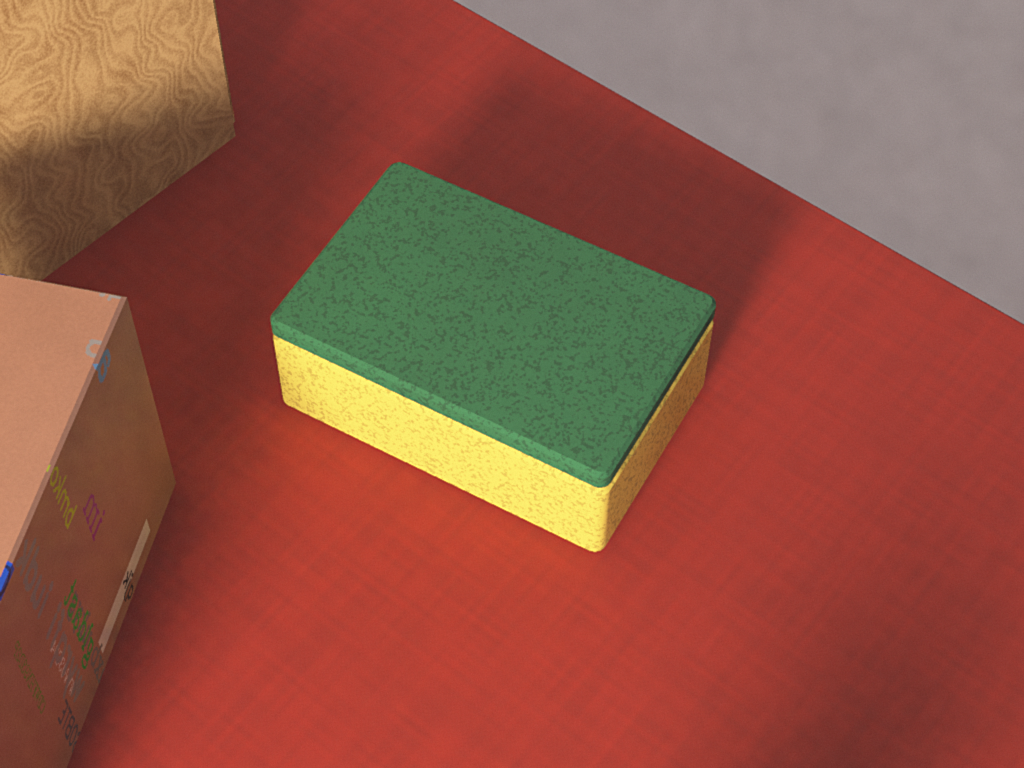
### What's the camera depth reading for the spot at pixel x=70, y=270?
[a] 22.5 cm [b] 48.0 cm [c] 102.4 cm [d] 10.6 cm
[b] 48.0 cm

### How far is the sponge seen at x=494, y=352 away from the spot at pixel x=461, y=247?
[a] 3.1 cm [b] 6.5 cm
[a] 3.1 cm

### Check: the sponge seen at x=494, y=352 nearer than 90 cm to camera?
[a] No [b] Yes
[b] Yes

